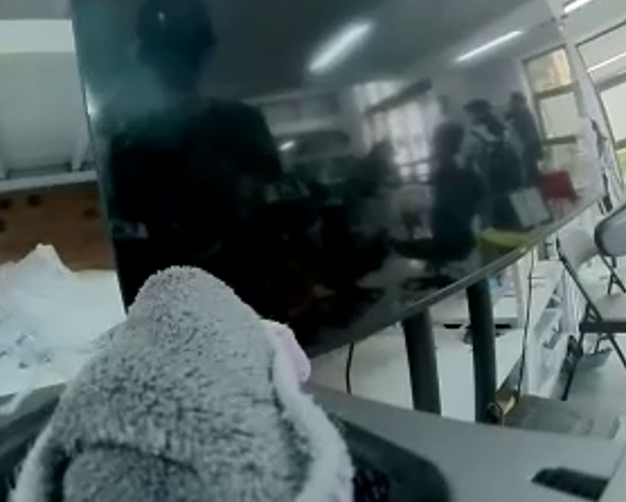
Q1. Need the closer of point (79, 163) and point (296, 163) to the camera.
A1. point (296, 163)

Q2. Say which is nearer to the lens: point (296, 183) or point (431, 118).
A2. point (296, 183)

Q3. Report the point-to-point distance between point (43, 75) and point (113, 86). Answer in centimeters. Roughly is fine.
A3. approximately 20 centimeters

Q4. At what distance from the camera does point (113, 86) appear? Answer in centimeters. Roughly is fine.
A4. approximately 25 centimeters

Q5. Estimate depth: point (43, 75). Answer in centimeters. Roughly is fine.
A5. approximately 32 centimeters

